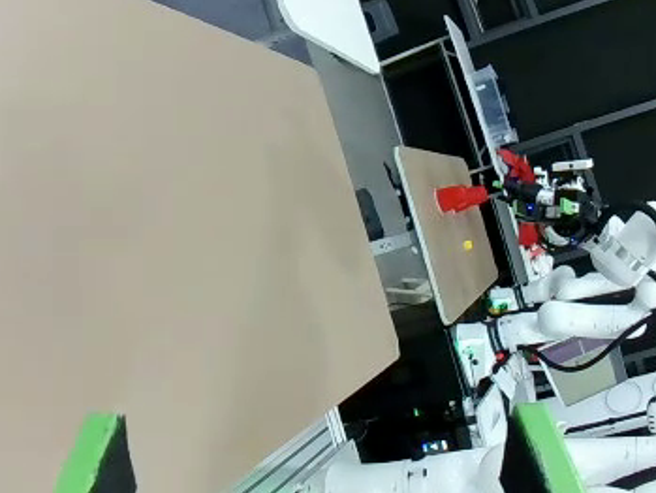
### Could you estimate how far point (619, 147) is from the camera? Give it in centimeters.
421.8 centimeters

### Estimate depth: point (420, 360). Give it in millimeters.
2304 millimeters

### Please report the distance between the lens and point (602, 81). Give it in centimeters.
417.4 centimeters

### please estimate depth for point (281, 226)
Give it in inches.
39.0 inches

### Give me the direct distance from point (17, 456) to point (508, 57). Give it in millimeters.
4412 millimeters

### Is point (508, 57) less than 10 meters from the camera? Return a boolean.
true

